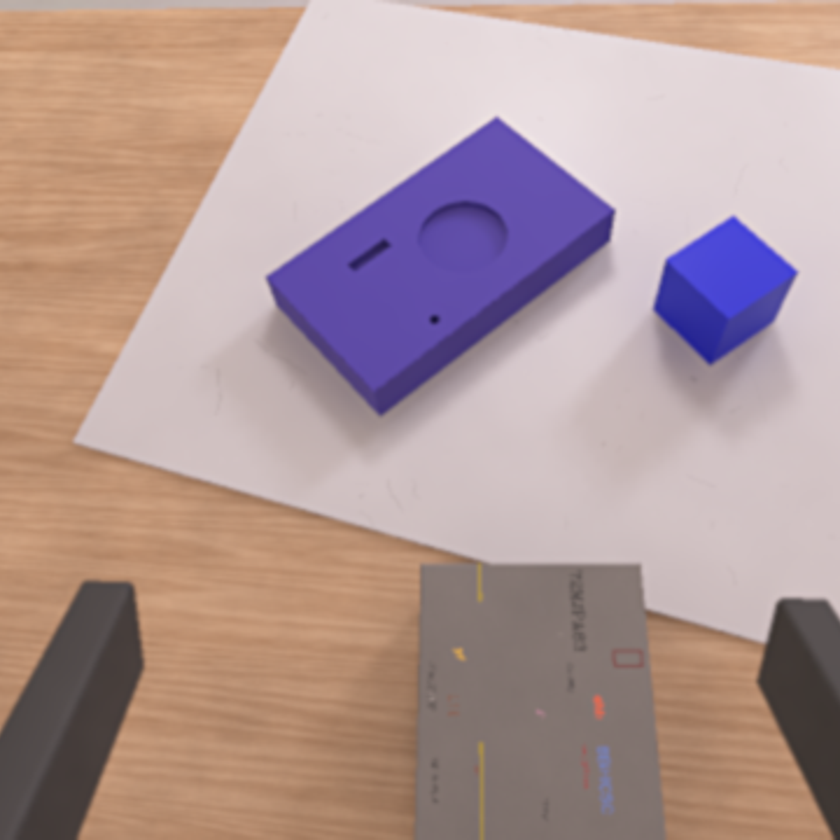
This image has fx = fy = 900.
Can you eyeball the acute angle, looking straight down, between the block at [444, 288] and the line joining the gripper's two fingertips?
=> ~40°.
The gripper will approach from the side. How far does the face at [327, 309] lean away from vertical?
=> ~90°.
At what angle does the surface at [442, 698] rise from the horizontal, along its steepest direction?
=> ~0°.
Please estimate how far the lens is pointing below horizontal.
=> ~63°.
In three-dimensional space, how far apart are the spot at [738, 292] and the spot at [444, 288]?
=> ~4.6 in.
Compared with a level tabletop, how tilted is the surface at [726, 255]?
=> ~0°.
